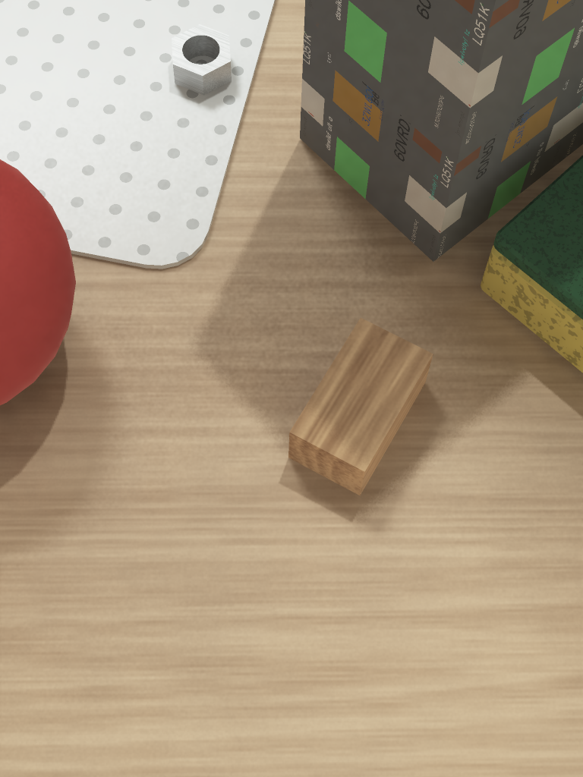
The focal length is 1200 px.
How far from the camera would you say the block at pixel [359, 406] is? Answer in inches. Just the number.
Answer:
13.3
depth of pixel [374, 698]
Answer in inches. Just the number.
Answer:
12.7
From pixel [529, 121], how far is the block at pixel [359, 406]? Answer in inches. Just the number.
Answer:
3.8
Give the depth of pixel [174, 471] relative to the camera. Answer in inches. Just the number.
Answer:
13.7
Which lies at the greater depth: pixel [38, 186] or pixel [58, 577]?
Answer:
pixel [38, 186]
